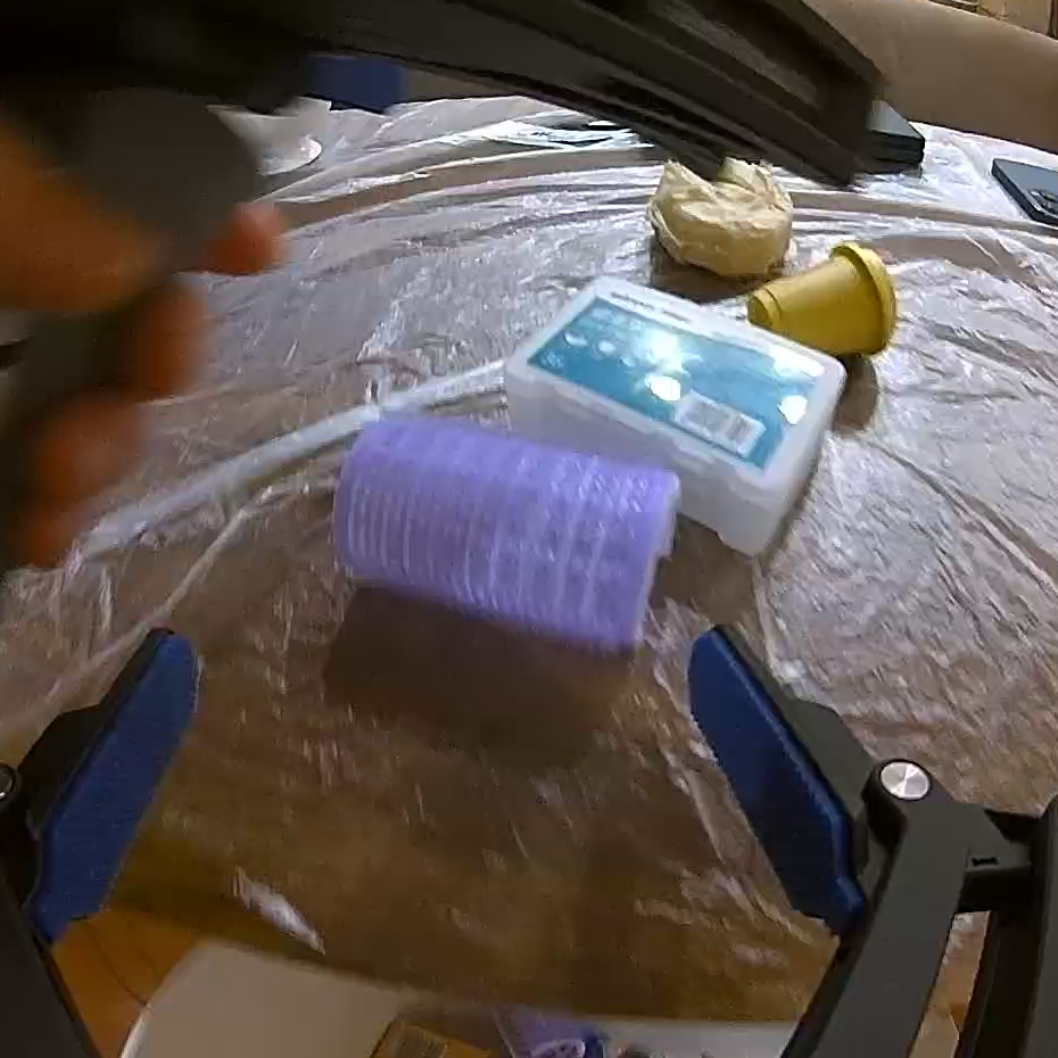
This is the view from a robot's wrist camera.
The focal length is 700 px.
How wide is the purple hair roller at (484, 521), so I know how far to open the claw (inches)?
1.5in.

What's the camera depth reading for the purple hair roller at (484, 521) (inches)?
5.7in.

